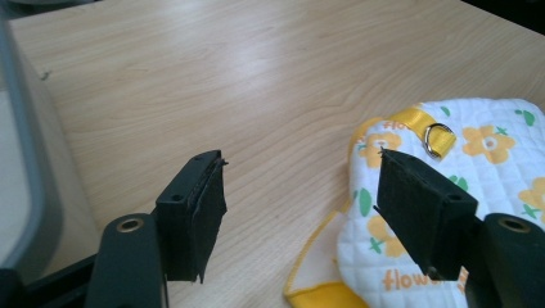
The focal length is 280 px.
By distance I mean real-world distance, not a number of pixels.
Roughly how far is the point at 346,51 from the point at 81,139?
0.296 metres

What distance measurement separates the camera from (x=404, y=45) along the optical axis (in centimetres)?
35.5

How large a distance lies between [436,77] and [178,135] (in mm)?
288

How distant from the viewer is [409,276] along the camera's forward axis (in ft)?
0.440

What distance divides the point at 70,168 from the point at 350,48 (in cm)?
31.7

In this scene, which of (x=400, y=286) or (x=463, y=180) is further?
(x=463, y=180)

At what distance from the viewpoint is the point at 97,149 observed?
0.761 ft

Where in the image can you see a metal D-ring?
(438, 137)

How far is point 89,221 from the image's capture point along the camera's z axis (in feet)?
0.579

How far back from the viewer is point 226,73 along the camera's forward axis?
302 millimetres

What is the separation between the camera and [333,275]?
0.175 metres

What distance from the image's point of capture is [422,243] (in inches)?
3.02

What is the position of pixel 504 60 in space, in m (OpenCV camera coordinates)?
(0.288, -0.116, 0.344)

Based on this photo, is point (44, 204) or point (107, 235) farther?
point (44, 204)

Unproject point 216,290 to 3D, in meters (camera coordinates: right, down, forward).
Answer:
(-0.035, 0.084, 0.171)

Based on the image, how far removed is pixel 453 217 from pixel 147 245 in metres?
0.072

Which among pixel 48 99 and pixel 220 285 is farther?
pixel 48 99

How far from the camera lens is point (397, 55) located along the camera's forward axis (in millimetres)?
340
